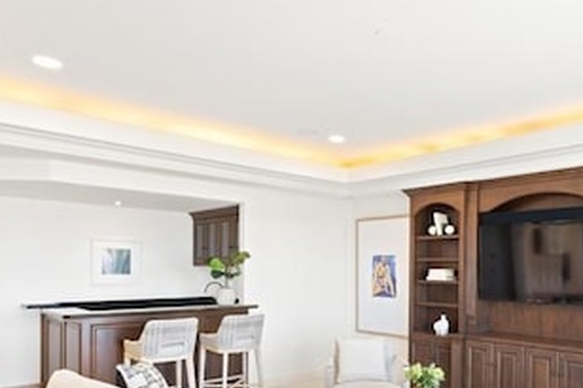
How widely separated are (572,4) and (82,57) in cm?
292

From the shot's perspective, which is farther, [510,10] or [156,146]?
[156,146]

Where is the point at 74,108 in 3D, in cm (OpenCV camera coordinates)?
(-170, -65, 490)

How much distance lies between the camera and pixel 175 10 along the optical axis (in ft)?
9.77

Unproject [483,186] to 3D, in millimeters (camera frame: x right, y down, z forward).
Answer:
(2039, -87, 5210)

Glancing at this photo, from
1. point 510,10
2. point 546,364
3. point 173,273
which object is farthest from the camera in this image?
point 173,273

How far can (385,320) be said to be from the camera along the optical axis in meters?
6.50

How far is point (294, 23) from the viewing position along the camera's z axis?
118 inches

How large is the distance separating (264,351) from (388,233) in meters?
2.17

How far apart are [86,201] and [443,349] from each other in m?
4.57

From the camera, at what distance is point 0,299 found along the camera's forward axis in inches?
252

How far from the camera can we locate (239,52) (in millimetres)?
3446

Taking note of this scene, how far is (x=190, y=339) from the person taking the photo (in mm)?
5219

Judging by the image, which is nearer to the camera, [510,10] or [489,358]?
[510,10]

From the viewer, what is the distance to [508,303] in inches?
199

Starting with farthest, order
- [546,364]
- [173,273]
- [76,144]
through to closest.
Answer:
[173,273], [76,144], [546,364]

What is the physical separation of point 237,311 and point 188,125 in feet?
7.22

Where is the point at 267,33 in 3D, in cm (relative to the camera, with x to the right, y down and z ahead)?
(-9, -88, 314)

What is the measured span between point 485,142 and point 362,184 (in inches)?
74.2

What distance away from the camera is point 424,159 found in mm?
5492

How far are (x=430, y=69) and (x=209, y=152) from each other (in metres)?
2.66

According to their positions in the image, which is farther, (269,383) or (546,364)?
(269,383)

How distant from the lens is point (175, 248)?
766cm
